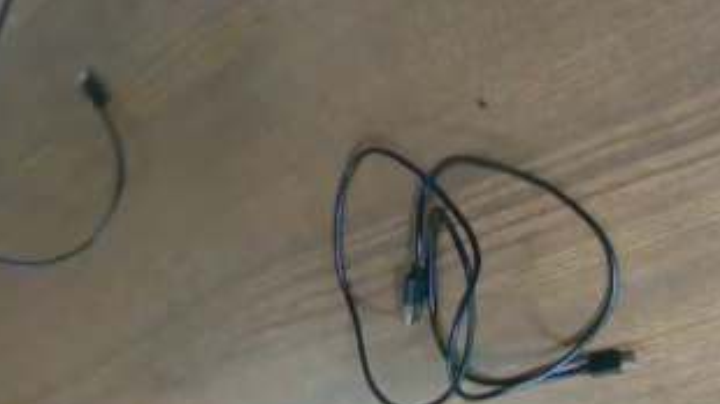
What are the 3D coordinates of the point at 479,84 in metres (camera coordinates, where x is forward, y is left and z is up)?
(0.380, -0.061, 0.059)

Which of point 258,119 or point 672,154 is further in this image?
point 258,119

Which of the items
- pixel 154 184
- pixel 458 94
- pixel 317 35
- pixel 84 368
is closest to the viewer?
pixel 458 94

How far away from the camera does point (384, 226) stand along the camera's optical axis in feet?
1.376

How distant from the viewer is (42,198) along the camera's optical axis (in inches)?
21.57

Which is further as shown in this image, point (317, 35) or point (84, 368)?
point (84, 368)

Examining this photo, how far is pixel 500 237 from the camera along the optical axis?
1.273ft

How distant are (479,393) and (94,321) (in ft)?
0.954

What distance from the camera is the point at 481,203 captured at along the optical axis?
39.0 cm

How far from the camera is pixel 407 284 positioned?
1.360ft

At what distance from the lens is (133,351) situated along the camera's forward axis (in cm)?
53.1

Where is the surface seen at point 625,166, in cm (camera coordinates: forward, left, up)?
(35.3, -12.6, 1.7)

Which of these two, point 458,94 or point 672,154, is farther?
point 458,94

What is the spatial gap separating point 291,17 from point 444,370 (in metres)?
0.215

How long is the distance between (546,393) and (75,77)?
1.191 feet

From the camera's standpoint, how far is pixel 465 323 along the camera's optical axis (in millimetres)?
406

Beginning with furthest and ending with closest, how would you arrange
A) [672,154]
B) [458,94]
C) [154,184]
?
[154,184] → [458,94] → [672,154]

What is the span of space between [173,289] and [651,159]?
0.313 meters

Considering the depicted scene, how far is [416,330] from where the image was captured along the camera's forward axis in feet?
1.382

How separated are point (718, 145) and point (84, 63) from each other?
15.35 inches

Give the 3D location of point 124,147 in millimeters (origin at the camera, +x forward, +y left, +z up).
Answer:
(502, 155, 36)

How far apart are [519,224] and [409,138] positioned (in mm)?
74

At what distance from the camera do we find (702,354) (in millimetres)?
350
